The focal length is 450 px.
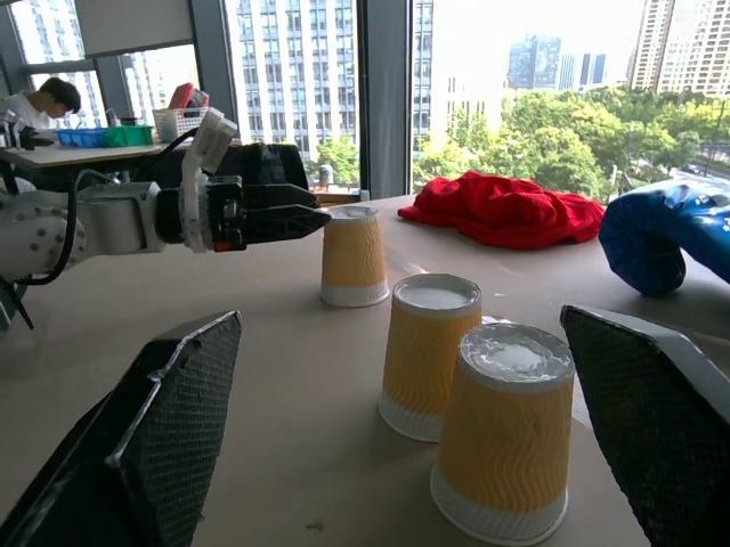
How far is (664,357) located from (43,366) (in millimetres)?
410

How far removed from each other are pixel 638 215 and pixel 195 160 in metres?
0.391

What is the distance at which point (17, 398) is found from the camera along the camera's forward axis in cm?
31.5

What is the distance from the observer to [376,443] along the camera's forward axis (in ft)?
0.873

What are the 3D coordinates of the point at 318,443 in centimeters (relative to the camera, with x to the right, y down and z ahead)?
(-2.4, 10.0, 26.8)

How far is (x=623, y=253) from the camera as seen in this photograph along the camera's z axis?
1.409ft

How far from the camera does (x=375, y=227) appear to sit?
42.9 cm

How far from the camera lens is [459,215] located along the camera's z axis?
2.160 ft

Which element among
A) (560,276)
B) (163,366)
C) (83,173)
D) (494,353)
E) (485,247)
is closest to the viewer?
(163,366)

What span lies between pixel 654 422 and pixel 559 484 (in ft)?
0.515

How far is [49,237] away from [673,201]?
19.99 inches

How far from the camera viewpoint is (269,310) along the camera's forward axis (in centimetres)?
43.5

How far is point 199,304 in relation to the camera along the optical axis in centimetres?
44.7

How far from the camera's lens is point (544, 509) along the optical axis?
0.201 meters

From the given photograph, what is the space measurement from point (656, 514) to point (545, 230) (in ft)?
1.795

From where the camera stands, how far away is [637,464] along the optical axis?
75 millimetres

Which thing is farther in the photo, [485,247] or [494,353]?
[485,247]

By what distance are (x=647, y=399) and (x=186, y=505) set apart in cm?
7.7

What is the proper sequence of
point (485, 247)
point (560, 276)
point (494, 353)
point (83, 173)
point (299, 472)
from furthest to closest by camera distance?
point (485, 247)
point (560, 276)
point (83, 173)
point (299, 472)
point (494, 353)

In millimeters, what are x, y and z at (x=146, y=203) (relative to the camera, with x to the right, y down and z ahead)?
(-170, -59, 361)

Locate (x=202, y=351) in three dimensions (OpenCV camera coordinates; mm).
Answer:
(-28, 13, 81)

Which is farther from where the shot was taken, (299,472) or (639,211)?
(639,211)
